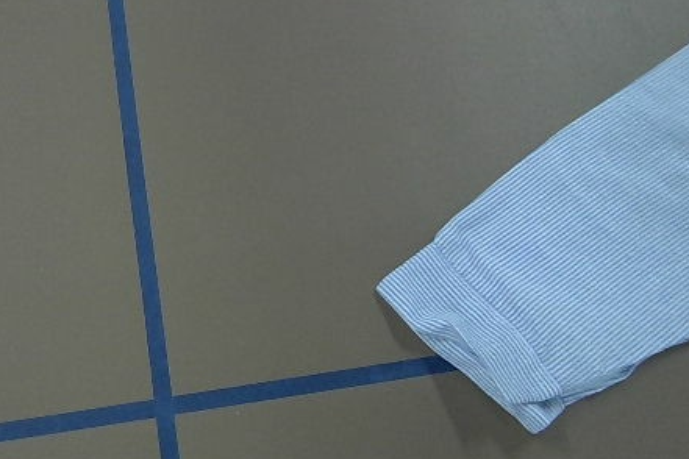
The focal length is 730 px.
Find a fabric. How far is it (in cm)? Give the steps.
Location: (597, 258)
Edges: (553, 138), (688, 338)
Size in pixels = √((688 − 553)² + (338 − 138)²) = 241 px
Actual size ≈ 13.6 cm
Depth = focal length × actual size / size in pixels = 730 × 13.6 / 241 = 41.2 cm
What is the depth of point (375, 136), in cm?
44.0
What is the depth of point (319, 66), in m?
0.452
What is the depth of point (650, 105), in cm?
44.4
